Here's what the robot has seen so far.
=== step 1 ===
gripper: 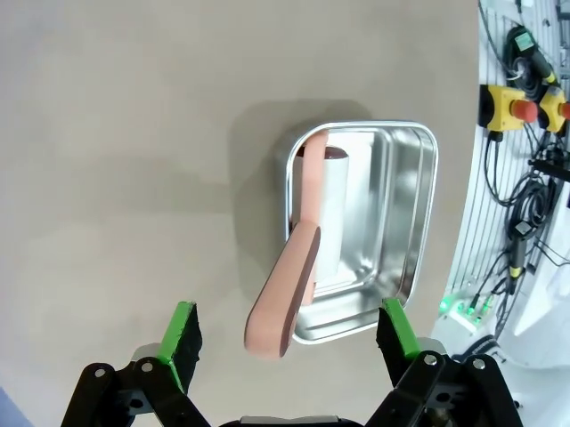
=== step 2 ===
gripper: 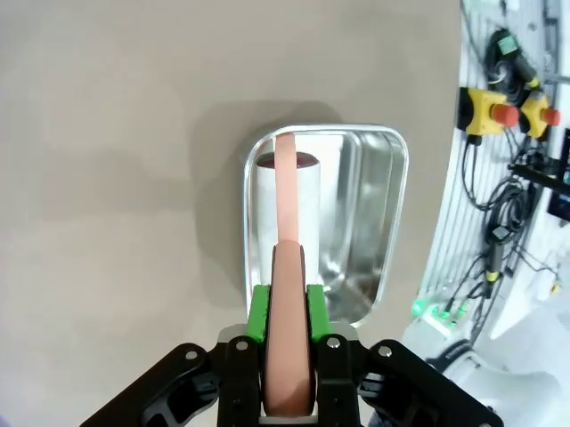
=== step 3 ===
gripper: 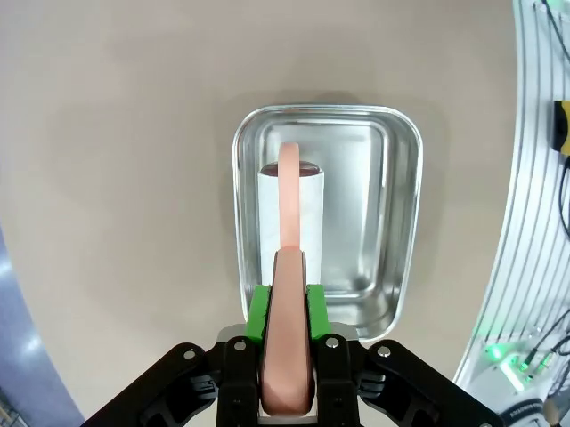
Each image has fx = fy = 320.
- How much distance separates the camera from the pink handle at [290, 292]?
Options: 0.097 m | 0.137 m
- 0.137 m
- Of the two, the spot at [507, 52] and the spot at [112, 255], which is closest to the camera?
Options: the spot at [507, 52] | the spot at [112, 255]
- the spot at [507, 52]
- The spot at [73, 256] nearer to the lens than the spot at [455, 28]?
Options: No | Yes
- No
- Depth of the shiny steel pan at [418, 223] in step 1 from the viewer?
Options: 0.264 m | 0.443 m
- 0.264 m
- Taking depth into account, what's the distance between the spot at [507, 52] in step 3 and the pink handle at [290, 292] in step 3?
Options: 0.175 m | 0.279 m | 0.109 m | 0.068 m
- 0.279 m
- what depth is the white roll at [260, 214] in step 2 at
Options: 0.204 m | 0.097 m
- 0.204 m
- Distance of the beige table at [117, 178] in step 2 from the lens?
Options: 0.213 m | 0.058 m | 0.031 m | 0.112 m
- 0.213 m
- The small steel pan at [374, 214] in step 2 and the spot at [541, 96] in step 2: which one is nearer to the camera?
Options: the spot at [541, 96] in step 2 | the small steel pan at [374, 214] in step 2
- the small steel pan at [374, 214] in step 2
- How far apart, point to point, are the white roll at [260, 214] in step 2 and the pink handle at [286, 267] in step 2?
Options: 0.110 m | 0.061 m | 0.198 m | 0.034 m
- 0.061 m
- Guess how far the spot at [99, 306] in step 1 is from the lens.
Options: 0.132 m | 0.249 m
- 0.249 m
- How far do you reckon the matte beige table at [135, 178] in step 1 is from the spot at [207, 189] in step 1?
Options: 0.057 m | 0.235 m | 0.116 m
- 0.057 m
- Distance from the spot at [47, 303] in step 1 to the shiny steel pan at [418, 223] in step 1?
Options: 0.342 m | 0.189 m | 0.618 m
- 0.342 m
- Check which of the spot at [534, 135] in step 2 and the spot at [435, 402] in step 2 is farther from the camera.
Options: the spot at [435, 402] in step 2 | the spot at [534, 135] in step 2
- the spot at [534, 135] in step 2
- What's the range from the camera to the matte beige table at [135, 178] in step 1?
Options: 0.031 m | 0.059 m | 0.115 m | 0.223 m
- 0.223 m
